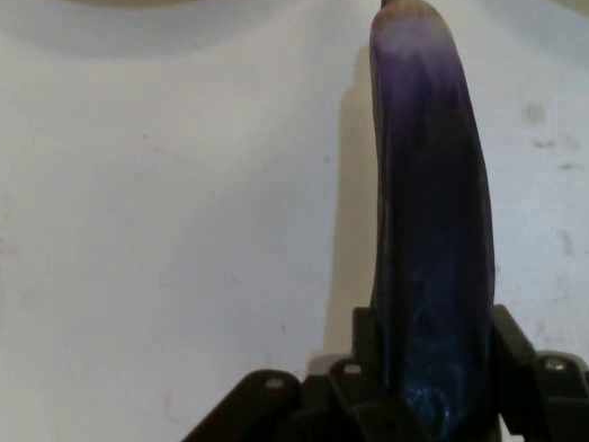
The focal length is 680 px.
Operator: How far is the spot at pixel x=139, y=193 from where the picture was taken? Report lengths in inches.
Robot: 11.7 inches.
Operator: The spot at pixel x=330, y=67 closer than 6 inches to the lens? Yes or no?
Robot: No.
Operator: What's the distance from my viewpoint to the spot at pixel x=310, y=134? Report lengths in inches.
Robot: 11.5 inches.
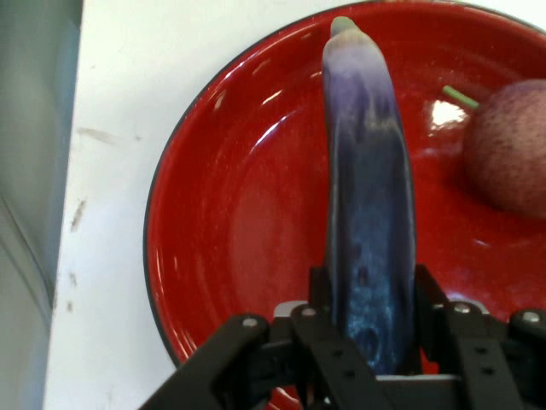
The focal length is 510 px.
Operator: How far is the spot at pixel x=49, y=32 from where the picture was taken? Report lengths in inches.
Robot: 27.8 inches.
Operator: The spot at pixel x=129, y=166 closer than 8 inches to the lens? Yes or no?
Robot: No.
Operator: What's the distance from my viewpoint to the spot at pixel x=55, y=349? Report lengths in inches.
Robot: 11.2 inches.
